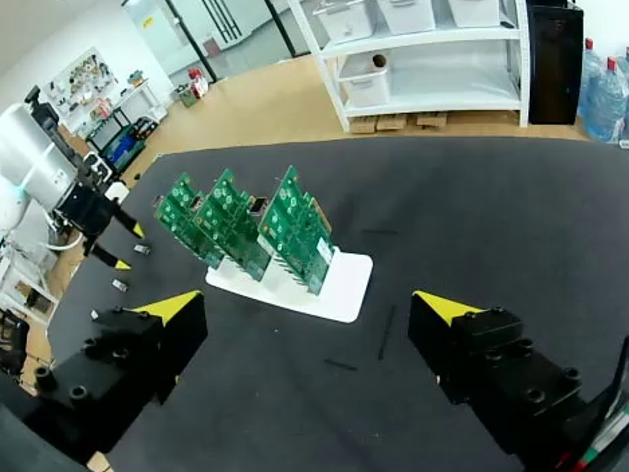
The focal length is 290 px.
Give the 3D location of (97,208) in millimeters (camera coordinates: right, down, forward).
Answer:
(-368, -32, 376)

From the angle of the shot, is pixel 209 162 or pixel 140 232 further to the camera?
pixel 209 162

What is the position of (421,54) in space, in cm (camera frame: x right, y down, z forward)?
(68.7, -113.0, 142.8)

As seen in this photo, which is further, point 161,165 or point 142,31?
point 142,31

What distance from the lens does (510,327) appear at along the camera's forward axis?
0.225ft

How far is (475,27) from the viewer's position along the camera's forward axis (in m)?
0.872

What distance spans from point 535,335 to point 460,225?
15.2 centimetres

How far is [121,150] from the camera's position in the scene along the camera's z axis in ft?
10.243

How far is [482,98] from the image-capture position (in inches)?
47.20

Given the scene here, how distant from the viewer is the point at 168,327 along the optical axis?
2.96 inches

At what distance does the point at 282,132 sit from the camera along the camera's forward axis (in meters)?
2.012

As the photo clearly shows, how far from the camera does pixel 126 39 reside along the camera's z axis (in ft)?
9.803

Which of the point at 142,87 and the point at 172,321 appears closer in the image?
the point at 172,321

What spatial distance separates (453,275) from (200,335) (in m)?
0.248

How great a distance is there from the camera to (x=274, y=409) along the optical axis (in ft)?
0.832

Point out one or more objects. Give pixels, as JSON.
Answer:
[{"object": "rack", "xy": [297, 282]}]

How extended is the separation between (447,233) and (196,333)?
0.912 feet

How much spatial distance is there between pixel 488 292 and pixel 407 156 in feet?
0.758
